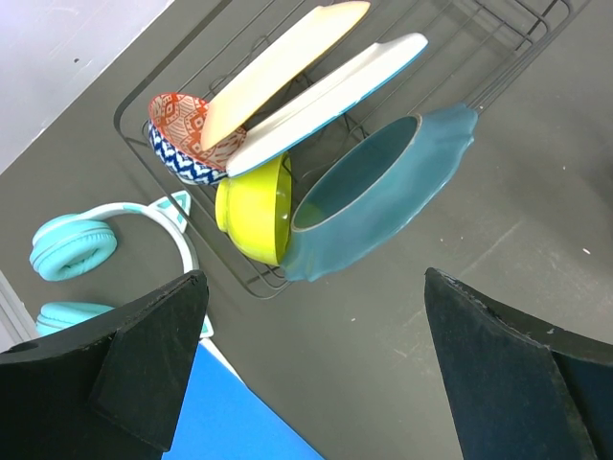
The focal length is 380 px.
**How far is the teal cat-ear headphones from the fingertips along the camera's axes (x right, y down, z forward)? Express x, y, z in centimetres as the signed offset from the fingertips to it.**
(-26.6, -0.4, 26.3)

